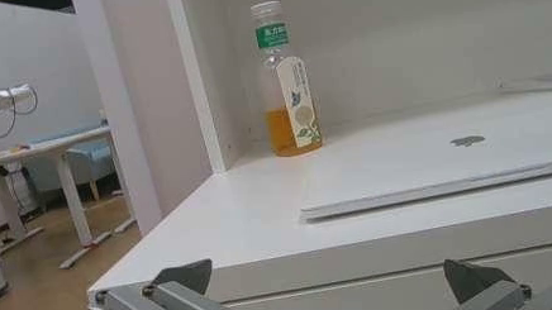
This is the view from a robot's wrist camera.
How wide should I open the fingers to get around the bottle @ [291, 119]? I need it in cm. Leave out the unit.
6.0
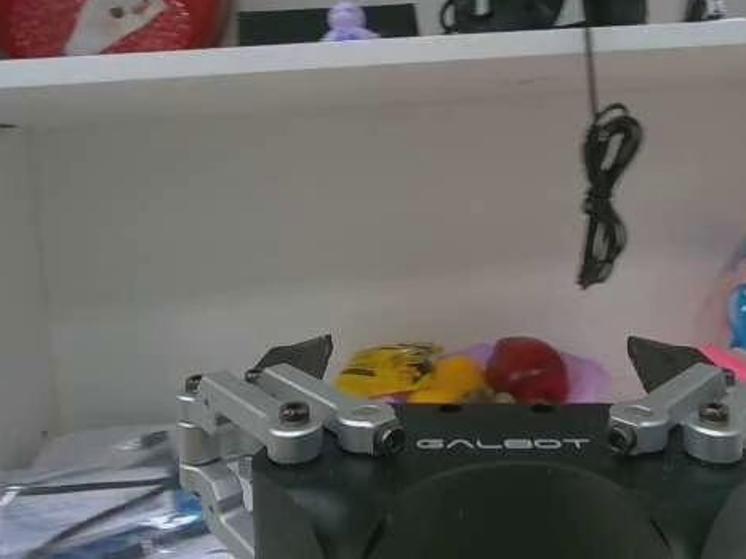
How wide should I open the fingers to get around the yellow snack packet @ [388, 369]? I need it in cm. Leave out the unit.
4.3
